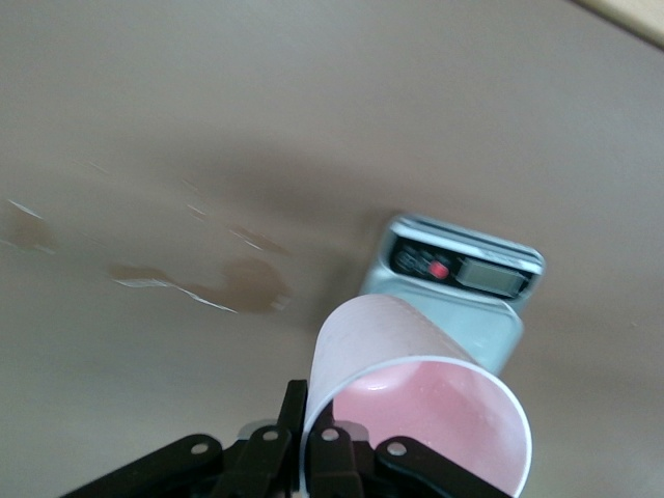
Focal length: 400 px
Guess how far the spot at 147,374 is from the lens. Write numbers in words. thirty-six centimetres
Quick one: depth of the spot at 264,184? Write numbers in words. thirty centimetres
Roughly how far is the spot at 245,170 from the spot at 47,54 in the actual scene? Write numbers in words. fourteen centimetres
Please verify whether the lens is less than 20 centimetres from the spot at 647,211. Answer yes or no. no
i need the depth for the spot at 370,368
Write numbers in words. twelve centimetres
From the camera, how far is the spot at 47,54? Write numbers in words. twenty-five centimetres
